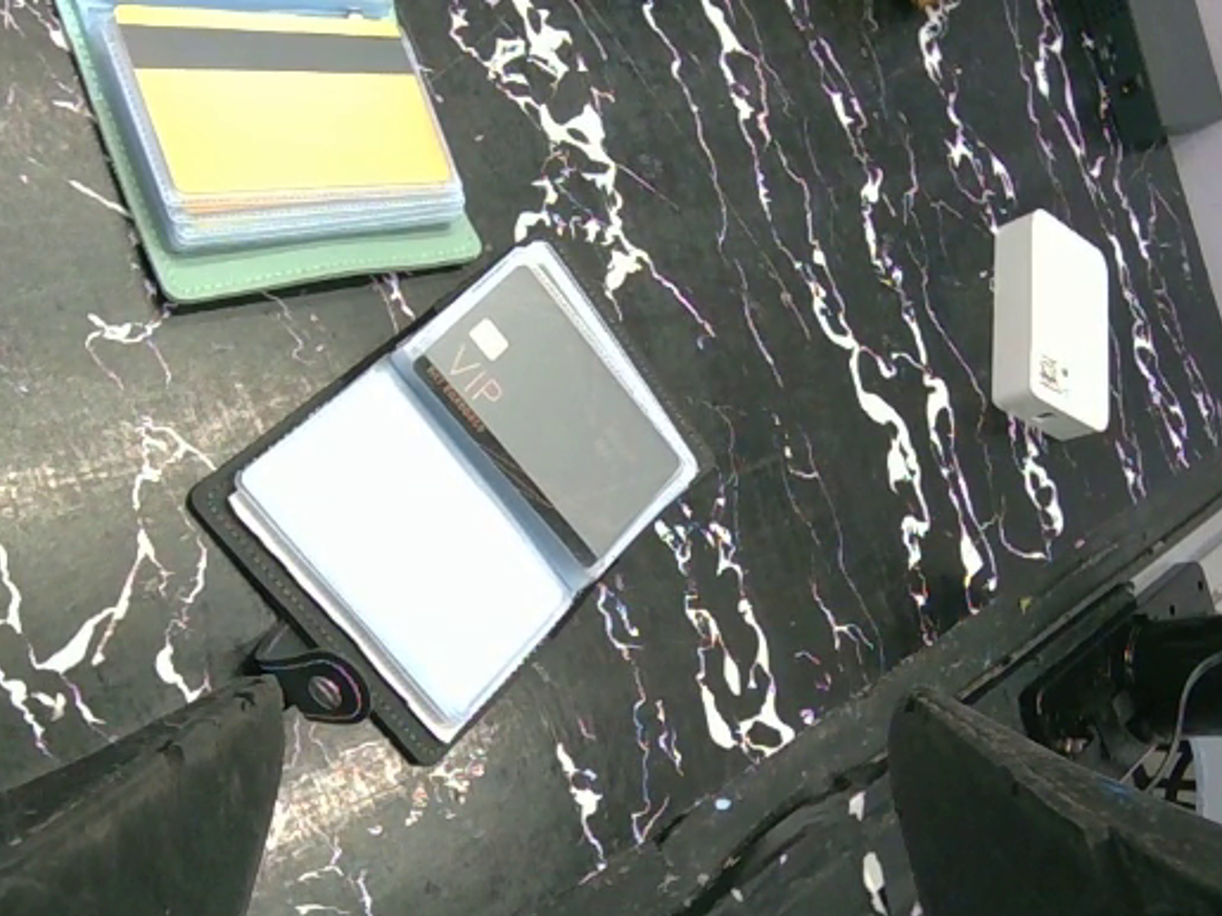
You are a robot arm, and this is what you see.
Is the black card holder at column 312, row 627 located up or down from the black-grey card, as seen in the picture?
down
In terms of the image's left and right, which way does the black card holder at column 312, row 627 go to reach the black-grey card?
right
